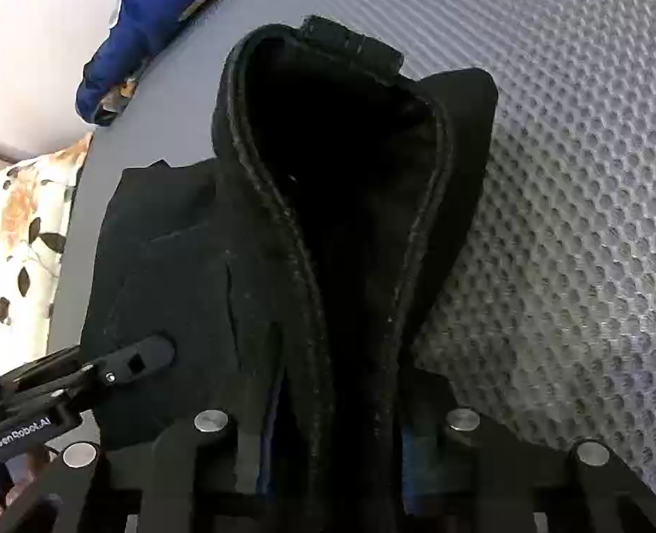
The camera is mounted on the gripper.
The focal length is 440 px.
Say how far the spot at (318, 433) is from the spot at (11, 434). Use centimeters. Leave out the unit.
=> 16.9
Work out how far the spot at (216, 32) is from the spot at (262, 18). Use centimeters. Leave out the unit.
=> 9.4
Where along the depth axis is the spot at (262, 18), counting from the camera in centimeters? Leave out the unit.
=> 30.7
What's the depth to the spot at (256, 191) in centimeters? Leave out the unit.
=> 8.3
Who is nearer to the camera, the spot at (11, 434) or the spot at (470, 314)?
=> spot at (470, 314)
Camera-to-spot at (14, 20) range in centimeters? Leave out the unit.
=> 52.4
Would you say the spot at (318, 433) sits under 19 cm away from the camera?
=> Yes.
